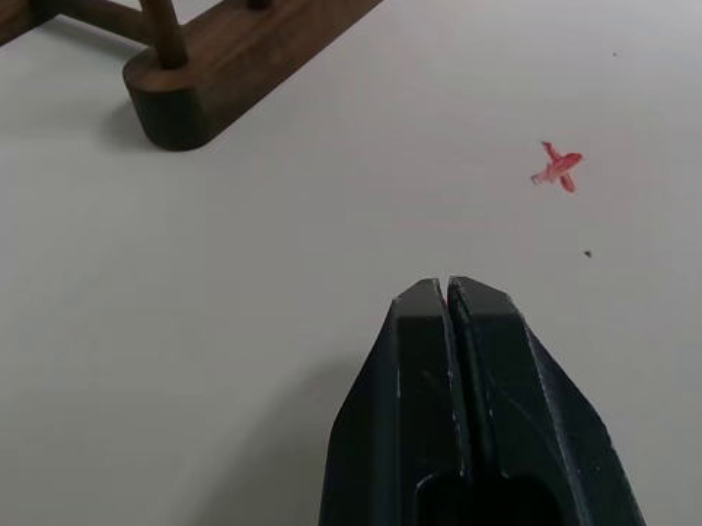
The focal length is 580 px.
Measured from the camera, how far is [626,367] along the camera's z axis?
0.374 feet

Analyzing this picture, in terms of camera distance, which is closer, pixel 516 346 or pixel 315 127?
pixel 516 346

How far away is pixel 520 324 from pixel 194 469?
65mm

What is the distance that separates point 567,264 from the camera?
132 millimetres

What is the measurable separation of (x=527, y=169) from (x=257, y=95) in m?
0.083

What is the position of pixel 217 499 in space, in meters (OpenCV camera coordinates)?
(-0.023, 0.041, 0.103)

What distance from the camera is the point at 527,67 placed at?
18.4 centimetres

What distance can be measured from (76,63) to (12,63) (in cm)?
2.1

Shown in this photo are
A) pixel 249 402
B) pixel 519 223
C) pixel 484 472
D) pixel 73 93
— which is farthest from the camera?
pixel 73 93

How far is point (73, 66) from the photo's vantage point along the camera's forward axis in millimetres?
192

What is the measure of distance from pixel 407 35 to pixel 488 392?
163 millimetres

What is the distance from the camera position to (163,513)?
101mm

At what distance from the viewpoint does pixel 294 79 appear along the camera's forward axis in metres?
0.184

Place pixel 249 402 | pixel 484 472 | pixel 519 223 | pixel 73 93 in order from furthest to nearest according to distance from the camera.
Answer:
pixel 73 93 → pixel 519 223 → pixel 249 402 → pixel 484 472

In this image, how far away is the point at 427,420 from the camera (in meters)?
0.064

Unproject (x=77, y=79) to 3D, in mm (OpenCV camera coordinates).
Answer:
(-87, -59, 187)

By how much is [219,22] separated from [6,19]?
0.084m

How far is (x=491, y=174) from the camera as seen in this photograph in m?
0.153

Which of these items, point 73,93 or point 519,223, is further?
point 73,93

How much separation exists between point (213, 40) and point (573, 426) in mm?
145

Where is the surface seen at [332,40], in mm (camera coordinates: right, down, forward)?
(-6, -77, 197)

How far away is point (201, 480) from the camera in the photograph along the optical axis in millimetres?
105

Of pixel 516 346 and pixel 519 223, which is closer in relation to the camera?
pixel 516 346
